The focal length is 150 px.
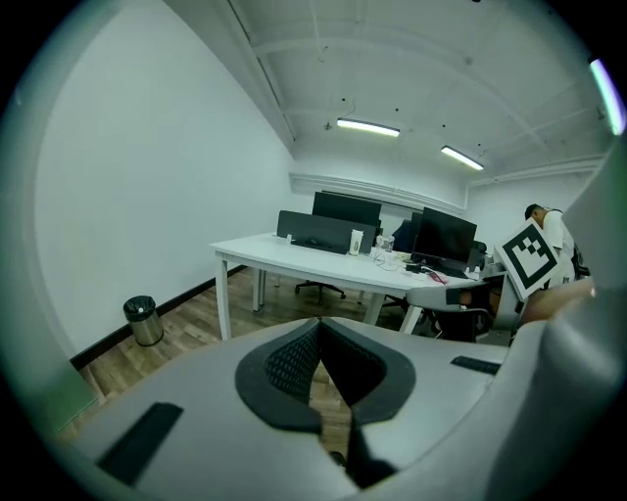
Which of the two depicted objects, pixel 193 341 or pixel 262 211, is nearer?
pixel 193 341

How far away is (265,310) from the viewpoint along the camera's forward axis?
1.407m

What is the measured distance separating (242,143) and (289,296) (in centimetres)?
208.1

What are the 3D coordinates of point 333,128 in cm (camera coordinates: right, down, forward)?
(46.7, -308.1, 321.3)

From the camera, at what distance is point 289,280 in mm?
2215

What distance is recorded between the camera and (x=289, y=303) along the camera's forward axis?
5.310 ft

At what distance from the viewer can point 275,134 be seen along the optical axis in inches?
92.02

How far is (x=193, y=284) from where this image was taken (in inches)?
50.40

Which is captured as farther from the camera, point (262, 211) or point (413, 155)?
point (413, 155)

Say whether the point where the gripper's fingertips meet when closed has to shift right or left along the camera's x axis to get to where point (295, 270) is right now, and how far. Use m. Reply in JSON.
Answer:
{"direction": "left", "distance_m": 0.106}

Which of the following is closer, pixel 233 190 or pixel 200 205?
pixel 200 205

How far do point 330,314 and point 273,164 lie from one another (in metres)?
2.724

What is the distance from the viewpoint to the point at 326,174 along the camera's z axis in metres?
3.569

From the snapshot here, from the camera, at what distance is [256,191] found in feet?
7.143

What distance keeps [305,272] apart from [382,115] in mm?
3543

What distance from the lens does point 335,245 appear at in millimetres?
1220

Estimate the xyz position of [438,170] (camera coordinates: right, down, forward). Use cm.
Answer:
(334.7, -208.8, 306.9)

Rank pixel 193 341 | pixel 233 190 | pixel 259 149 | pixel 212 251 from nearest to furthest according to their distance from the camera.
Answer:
pixel 193 341, pixel 212 251, pixel 233 190, pixel 259 149

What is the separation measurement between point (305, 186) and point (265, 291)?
9.759ft

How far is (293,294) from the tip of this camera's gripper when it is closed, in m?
1.844

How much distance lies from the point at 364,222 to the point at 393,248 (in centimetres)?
77.9

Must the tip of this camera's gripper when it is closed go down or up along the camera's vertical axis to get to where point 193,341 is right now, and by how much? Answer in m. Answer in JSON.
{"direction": "down", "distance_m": 0.657}

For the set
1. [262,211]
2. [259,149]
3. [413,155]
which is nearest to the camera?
[259,149]

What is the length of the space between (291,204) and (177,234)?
312.7cm

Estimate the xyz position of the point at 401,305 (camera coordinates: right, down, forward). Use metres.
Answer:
(1.083, 0.746, 1.645)

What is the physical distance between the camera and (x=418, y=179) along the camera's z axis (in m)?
3.239

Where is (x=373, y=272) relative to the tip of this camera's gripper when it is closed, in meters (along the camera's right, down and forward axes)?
(0.309, 0.086, 0.657)
